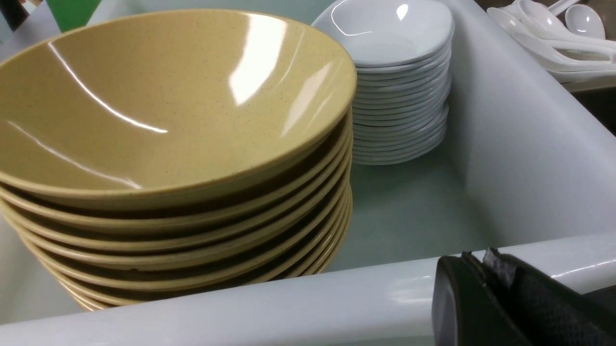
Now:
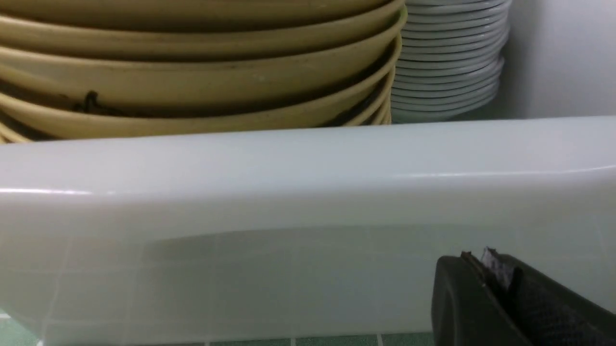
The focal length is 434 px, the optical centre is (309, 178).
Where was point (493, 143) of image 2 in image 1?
[406, 284]
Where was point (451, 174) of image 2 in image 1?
[378, 315]
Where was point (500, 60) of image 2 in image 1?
[445, 109]
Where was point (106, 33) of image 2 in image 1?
[142, 244]
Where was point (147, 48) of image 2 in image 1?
[170, 246]
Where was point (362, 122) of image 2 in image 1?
[326, 231]
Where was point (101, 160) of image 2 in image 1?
[150, 324]
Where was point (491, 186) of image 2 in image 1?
[404, 320]
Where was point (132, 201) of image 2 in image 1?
out of view
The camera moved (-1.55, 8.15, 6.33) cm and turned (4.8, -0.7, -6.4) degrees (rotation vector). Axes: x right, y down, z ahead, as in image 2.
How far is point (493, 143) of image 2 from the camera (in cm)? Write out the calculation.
Match in image 1: (406, 284)
Lens distortion: small
Without the rotation = (406, 284) rotated by (-4.8, 0.7, 6.4) degrees = (399, 335)
Shift in y = 335 - 143 = 192 px
Pixels from centre = 335 - 178 = 157 px
Depth = (focal length × move down - pixels from centre × move ahead) / shift = (434 × 8.15 - 157 × 6.33) / 192 = (3537.1 - 993.81) / 192 = 2543.29 / 192 = 13.2 cm
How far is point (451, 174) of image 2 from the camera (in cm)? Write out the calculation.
Match in image 1: (378, 315)
Lens distortion: small
Without the rotation = (378, 315) rotated by (-4.8, 0.7, 6.4) degrees = (367, 364)
Shift in y = 364 - 174 = 190 px
Pixels from centre = 364 - 178 = 186 px
Depth = (focal length × move down - pixels from centre × move ahead) / shift = (434 × 8.15 - 186 × 6.33) / 190 = (3537.1 - 1177.38) / 190 = 2359.72 / 190 = 12.4 cm
